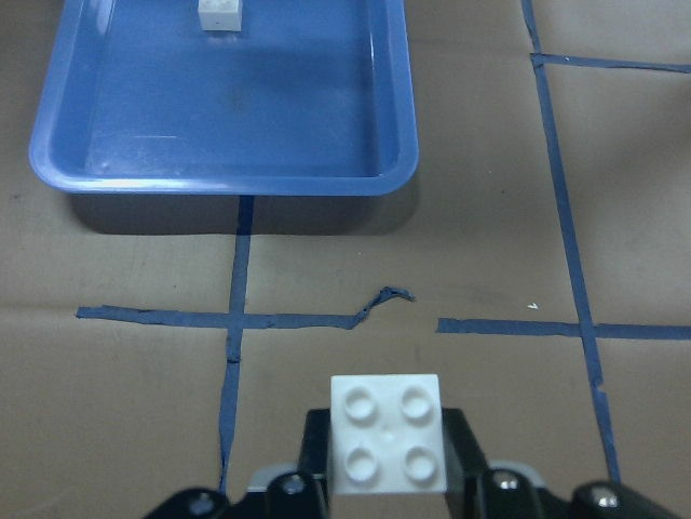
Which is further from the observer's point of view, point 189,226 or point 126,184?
point 189,226

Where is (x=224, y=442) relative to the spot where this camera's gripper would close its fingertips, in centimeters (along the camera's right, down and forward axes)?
(-8.6, 5.2, 14.2)

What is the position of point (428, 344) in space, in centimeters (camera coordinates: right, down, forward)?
(5.3, 5.6, 33.3)

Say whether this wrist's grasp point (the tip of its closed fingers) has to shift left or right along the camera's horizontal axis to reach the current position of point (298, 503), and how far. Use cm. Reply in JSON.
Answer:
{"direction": "left", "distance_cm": 2.2}

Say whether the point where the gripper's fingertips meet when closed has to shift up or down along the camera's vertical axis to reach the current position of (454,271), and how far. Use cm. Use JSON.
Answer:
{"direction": "up", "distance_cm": 4.9}

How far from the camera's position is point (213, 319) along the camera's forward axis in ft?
1.082

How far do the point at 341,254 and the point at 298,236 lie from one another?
0.033m

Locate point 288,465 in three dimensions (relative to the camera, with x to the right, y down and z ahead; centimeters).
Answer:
(-3.5, 12.3, 29.9)

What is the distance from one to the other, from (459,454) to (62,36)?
1.345 ft

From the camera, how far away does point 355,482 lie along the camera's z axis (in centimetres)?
13.8

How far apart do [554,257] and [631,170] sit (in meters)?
0.108

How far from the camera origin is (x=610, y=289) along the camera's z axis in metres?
0.357

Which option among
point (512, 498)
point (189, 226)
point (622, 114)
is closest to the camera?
point (512, 498)

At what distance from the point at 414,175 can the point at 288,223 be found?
0.337 feet

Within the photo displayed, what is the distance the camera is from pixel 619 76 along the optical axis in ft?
1.432

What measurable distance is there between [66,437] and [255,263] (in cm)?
15.4

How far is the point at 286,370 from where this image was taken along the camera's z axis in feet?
1.052

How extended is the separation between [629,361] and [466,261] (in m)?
0.127

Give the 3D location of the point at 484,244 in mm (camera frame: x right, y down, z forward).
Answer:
(99, -11, 364)

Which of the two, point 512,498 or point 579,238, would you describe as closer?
point 512,498

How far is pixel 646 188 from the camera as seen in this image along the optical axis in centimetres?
39.3

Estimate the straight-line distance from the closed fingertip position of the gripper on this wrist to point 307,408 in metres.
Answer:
0.161

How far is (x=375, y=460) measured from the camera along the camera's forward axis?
138 mm

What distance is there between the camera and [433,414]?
0.145 m

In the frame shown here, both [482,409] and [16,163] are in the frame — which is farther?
[16,163]

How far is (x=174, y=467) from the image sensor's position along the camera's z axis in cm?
29.5

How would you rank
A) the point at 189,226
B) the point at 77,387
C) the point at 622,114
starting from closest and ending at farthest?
the point at 77,387 < the point at 189,226 < the point at 622,114
